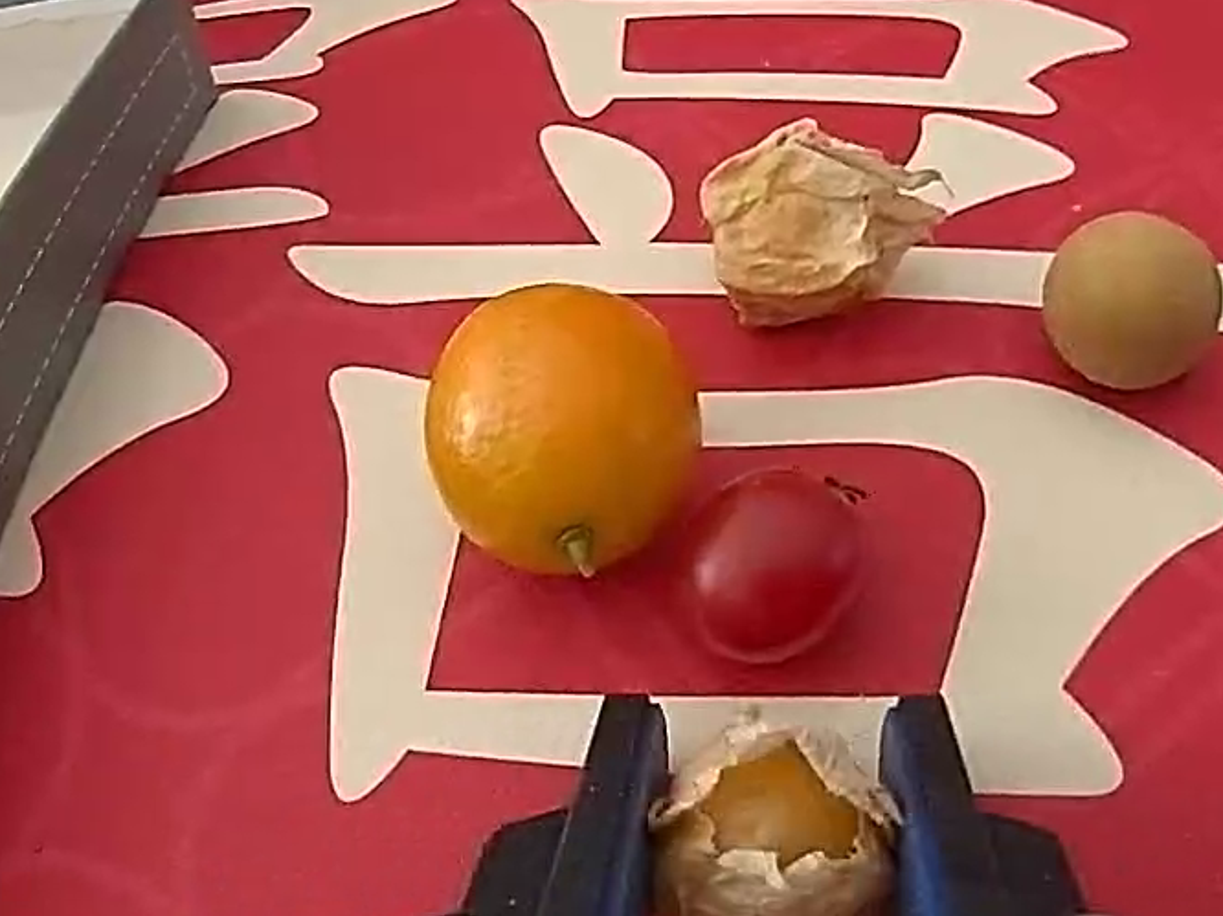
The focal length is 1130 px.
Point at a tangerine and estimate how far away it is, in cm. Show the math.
Location: (566, 419)
Edge pixels: (556, 574), (569, 284)
Size in the image = √((569 − 556)² + (574 − 284)²) = 290 px
Real size ≈ 3.4 cm
Depth = focal length × real size / size in the image = 1130 × 3.4 / 290 = 13.2 cm
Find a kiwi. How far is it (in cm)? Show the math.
Location: (1137, 287)
Edge pixels: (1133, 212), (1133, 390)
Size in the image = 390 − 212 = 178 px
Real size ≈ 2.5 cm
Depth = focal length × real size / size in the image = 1130 × 2.5 / 178 = 15.9 cm
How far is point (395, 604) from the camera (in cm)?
14.2
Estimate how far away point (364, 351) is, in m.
0.17
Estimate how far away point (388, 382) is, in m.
0.17
